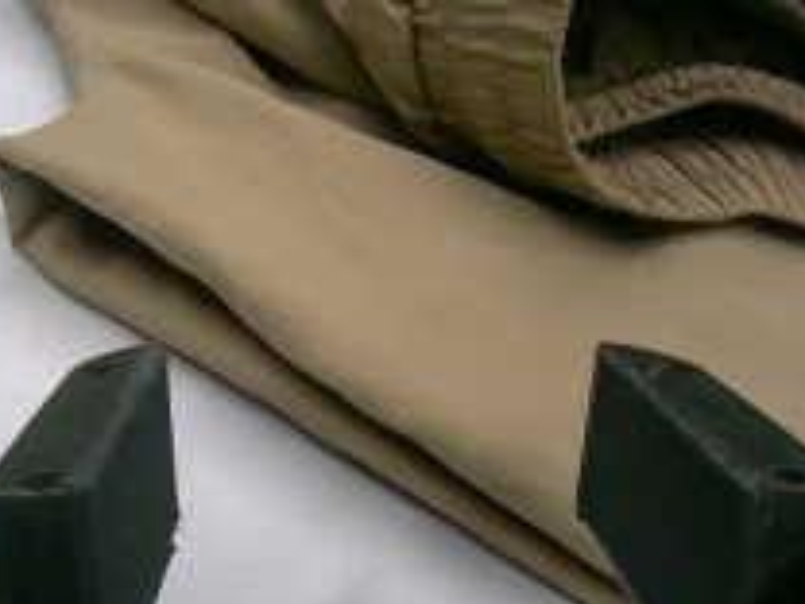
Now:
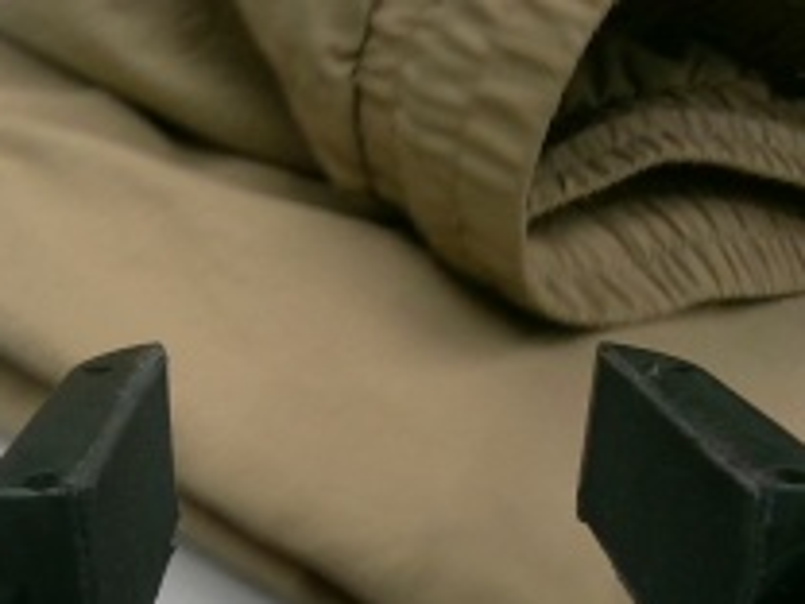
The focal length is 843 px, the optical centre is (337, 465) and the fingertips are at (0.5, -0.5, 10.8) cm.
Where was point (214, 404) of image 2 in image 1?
[329, 303]
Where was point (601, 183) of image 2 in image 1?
[660, 113]
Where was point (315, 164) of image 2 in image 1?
[387, 103]
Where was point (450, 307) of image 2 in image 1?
[546, 228]
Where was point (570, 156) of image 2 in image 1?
[632, 95]
